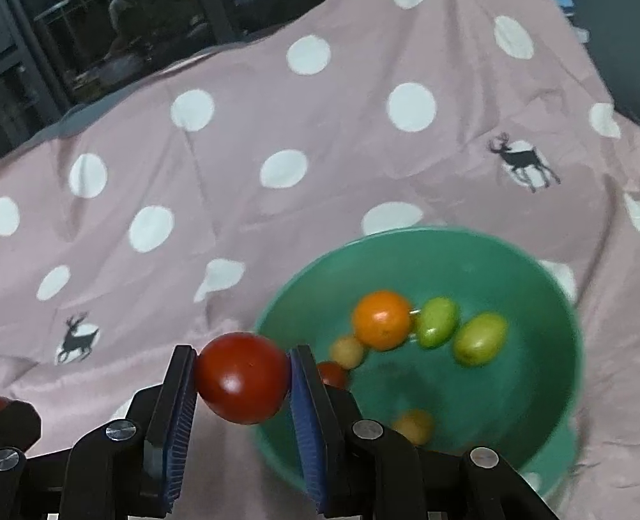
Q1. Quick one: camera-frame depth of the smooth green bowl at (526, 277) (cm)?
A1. 24.1 centimeters

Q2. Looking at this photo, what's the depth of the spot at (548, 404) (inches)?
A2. 7.5 inches

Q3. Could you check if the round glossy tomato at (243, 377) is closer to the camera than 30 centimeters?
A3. yes

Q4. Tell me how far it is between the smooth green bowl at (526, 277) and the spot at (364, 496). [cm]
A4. 21.9 centimeters

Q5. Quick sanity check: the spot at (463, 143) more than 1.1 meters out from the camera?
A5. no

